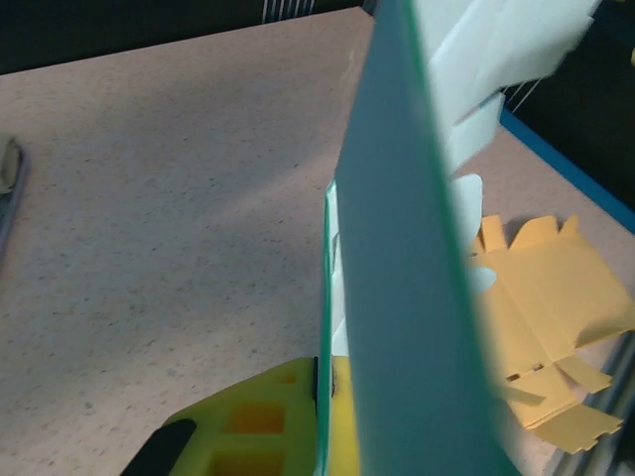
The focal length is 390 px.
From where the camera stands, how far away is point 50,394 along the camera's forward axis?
0.30 m

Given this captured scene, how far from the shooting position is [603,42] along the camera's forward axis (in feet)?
1.89

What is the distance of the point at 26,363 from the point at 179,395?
0.401 ft

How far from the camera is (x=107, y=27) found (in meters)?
0.50

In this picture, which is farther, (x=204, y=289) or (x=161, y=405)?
(x=204, y=289)

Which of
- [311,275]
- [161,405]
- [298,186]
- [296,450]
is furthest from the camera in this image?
[298,186]

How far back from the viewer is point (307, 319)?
15.24 inches

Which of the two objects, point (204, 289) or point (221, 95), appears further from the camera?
point (221, 95)

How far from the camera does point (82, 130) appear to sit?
44.3 cm

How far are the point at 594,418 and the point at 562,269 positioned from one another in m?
0.20

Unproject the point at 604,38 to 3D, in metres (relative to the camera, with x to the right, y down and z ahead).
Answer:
(0.430, -0.298, 0.573)

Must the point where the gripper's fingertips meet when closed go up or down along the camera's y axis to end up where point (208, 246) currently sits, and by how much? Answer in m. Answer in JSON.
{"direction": "up", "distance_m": 0.025}

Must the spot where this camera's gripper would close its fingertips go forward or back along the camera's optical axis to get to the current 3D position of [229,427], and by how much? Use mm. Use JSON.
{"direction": "back", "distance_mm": 31}

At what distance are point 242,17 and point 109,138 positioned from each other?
0.33 metres

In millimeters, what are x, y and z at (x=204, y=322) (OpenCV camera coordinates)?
(-105, 80, 360)

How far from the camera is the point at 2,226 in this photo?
350 mm

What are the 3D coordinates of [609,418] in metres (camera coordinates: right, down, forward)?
(0.284, 0.176, 0.371)

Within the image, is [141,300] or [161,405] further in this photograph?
[141,300]

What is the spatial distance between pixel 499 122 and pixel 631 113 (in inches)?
7.34

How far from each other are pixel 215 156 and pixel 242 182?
51mm

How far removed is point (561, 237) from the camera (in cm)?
54.2

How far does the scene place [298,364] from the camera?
0.278ft

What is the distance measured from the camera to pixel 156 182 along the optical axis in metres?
0.43

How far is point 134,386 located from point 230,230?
0.579 feet

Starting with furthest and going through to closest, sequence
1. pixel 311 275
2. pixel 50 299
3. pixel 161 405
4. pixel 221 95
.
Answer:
pixel 221 95 > pixel 311 275 > pixel 50 299 > pixel 161 405

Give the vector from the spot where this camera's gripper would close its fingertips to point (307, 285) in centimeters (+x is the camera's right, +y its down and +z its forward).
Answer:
(-1.2, 1.6, 31.5)

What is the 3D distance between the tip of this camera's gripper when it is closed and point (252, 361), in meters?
0.28
